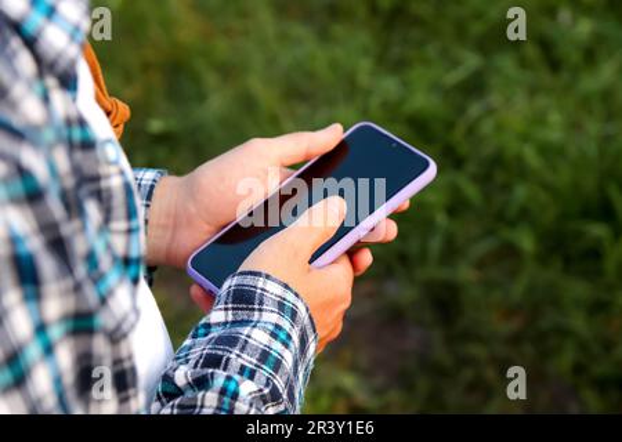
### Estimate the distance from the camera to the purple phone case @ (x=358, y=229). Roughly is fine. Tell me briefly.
About 657 mm.

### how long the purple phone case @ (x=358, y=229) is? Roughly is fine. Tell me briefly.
Looks like 145 mm.

